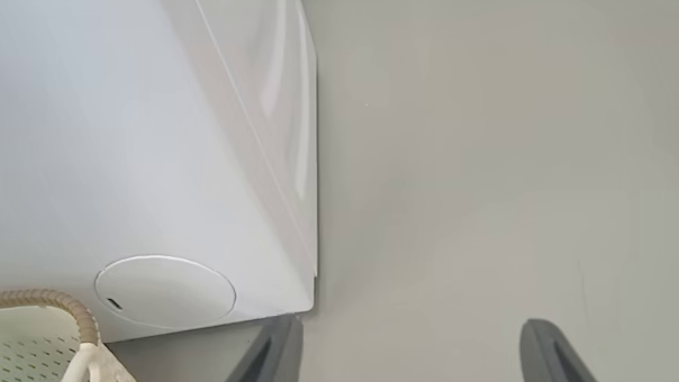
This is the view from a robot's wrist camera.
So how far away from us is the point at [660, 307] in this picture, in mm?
approximately 414 mm

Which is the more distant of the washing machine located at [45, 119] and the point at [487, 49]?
the point at [487, 49]

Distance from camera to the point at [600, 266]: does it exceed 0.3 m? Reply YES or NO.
YES

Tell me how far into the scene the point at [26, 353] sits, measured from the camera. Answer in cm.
approximately 44.6 cm

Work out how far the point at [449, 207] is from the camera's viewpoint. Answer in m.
approximately 0.541 m

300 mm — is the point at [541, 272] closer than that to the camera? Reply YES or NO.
NO

